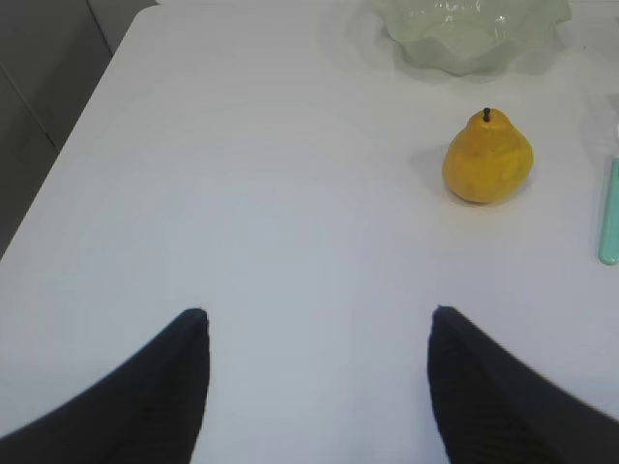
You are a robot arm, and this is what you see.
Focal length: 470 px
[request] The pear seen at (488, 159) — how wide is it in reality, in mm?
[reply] 70 mm
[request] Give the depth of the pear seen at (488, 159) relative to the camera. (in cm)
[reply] 38.3 cm
